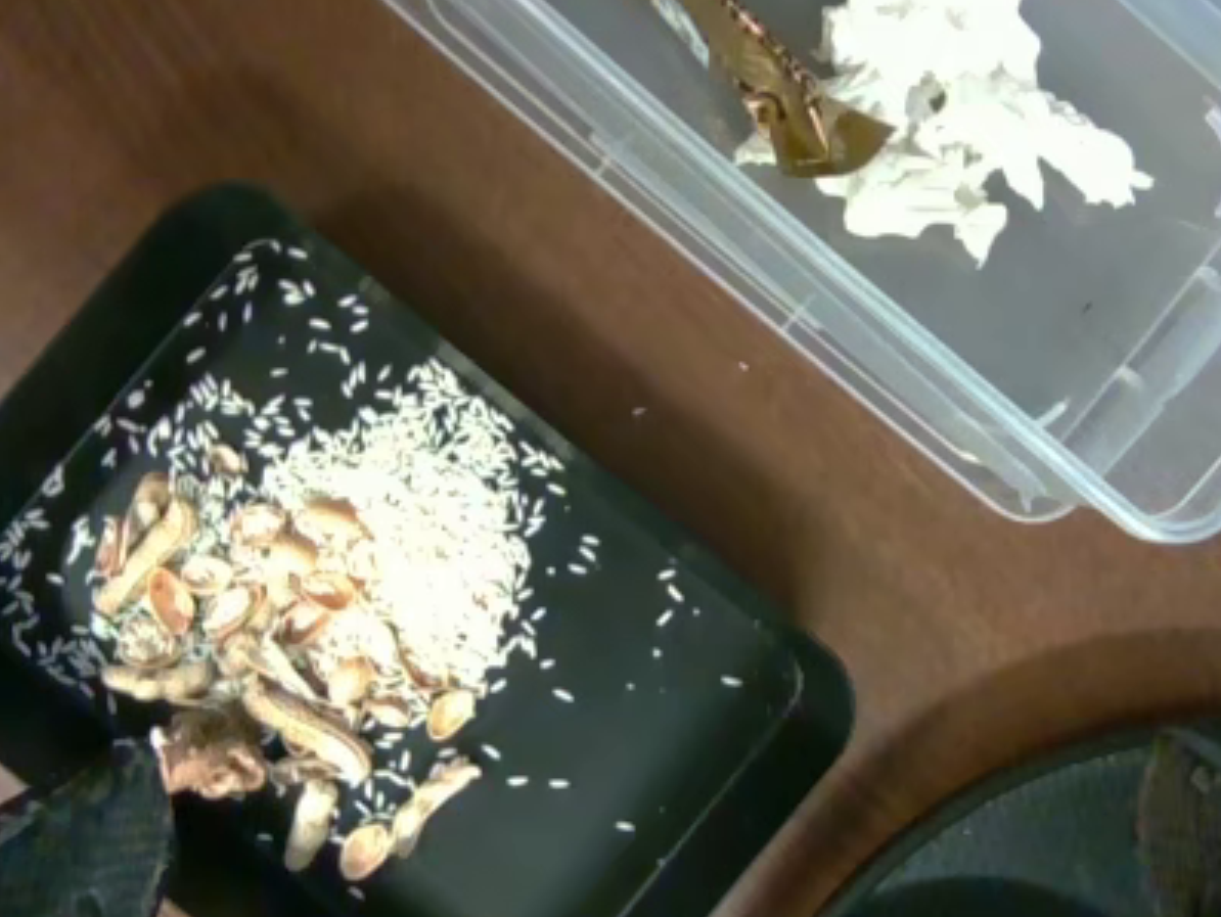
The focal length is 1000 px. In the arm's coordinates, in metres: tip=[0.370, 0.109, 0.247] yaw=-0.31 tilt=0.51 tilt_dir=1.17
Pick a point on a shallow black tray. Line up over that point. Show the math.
Shallow black tray: at (541, 897)
Going straight down, the gripper lands at: (625, 578)
Error right in the picture ≈ -0.028 m
Error up in the picture ≈ -0.110 m
Picture right, in the arm's axes = (cos(yaw), sin(yaw)) = (cos(-0.31), sin(-0.31)) = (0.952, -0.305)
Picture up, in the arm's axes = (-sin(yaw), cos(yaw)) = (0.305, 0.952)
Move = error right × picture right + error up × picture up = -0.028 × (0.952, -0.305) + (-0.110) × (0.305, 0.952) = (-0.060, -0.096) m
Goal = tip + move = (0.370, 0.109) + (-0.060, -0.096) = (0.310, 0.013) m
Distance to move = √((-0.060)² + (-0.096)²) = 0.113 m
Lined up to begin with (within 0.02 m)? 0.113 ≥ 0.02, so no
